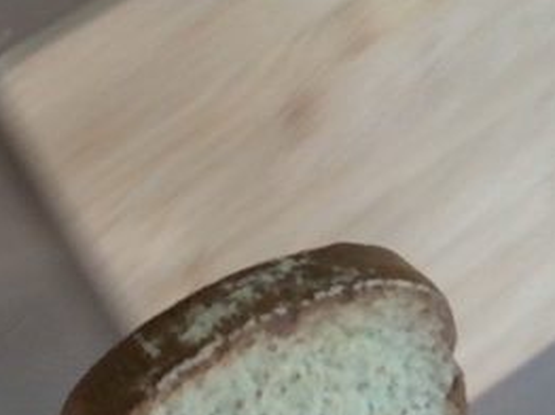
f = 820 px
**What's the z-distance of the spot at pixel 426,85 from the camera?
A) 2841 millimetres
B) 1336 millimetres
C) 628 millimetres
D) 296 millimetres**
D

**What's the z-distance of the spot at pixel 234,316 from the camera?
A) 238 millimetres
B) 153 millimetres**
B

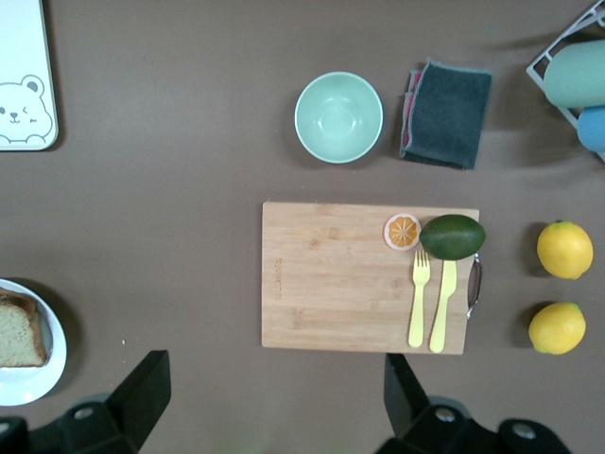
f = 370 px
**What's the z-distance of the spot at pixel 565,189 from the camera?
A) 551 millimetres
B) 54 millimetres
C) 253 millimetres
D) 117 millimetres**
A

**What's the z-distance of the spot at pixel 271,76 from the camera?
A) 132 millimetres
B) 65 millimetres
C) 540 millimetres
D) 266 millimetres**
C

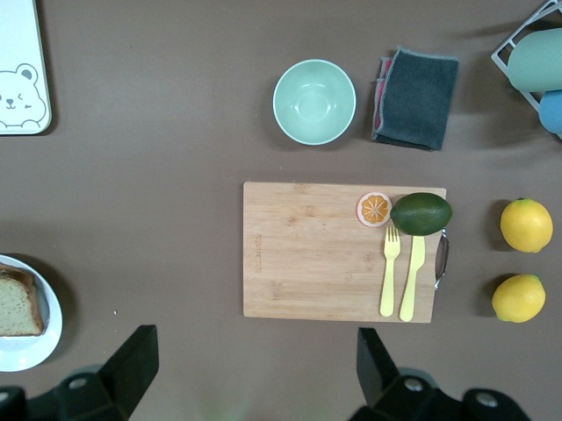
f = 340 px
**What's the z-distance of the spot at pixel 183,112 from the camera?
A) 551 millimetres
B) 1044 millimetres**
A

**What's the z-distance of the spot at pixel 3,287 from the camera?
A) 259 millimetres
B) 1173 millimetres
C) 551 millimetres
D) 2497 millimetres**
C

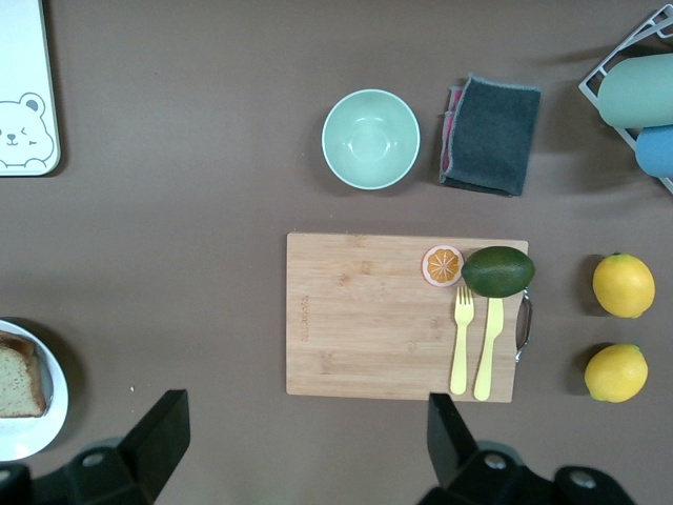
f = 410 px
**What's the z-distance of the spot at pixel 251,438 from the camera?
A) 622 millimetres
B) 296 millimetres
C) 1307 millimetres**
A

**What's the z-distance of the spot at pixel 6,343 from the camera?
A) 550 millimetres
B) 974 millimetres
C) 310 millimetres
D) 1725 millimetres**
A

